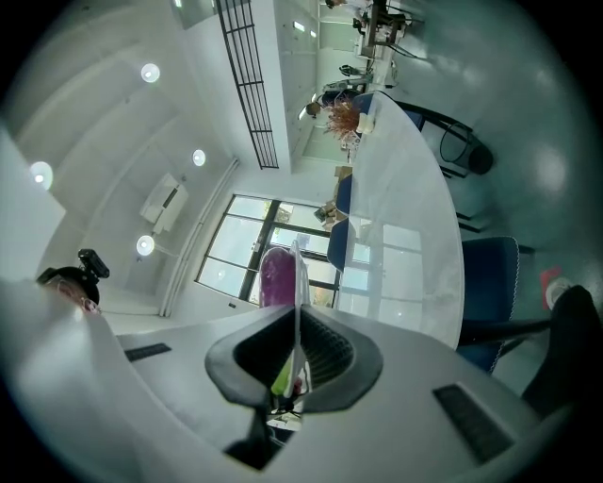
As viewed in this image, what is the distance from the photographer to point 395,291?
0.877 ft

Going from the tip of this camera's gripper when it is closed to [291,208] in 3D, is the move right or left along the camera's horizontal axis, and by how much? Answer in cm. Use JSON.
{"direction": "left", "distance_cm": 27.5}

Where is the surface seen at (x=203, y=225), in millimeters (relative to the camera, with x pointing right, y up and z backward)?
(-3260, 388, -4286)

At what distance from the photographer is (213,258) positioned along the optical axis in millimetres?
4390

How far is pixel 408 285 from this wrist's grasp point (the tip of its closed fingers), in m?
0.251

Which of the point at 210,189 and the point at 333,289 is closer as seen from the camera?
the point at 333,289

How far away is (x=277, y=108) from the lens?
3.108 metres

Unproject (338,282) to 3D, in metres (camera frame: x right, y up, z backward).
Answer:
(1.163, -1.335, -4.024)

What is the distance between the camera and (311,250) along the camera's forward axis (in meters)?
4.447

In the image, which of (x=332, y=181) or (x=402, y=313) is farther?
(x=332, y=181)

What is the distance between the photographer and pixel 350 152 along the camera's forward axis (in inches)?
221.08

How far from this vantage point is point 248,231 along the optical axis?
4.772 m

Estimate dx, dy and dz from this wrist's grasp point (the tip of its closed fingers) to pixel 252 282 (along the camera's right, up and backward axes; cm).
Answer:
(-141.6, -130.4, -395.3)

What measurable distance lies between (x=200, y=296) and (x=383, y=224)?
5.035m

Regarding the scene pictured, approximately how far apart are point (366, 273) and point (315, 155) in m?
6.532

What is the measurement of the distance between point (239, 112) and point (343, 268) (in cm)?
519.5

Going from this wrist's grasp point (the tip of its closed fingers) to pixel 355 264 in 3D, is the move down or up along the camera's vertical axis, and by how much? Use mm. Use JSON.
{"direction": "down", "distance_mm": 70}

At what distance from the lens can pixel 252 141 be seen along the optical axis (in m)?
4.336

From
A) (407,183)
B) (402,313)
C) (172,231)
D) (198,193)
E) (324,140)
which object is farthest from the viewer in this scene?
(324,140)

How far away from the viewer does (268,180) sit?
5.313 metres

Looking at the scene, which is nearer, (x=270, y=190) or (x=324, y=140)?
(x=270, y=190)

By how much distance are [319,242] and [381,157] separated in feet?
13.426

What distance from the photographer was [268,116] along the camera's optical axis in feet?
11.357

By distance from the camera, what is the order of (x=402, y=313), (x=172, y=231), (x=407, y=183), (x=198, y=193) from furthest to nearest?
(x=198, y=193) → (x=172, y=231) → (x=407, y=183) → (x=402, y=313)

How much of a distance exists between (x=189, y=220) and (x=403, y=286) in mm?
5669

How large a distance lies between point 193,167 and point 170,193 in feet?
6.496

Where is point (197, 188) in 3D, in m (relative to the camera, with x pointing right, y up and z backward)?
(-3.870, 1.868, -4.581)
